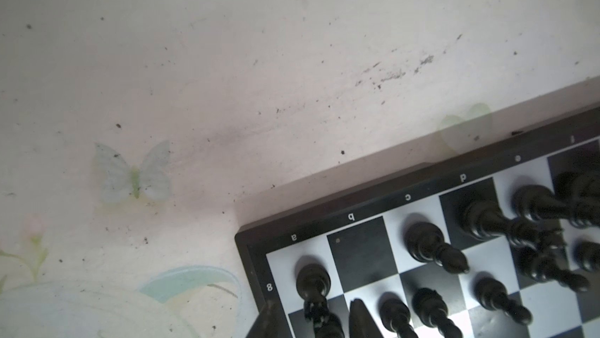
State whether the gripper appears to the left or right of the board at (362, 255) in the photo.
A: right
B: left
B: left
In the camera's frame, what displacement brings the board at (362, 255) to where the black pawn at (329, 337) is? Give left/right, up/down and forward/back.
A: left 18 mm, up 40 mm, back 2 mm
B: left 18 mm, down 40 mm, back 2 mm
B: left 18 mm, down 40 mm, back 2 mm
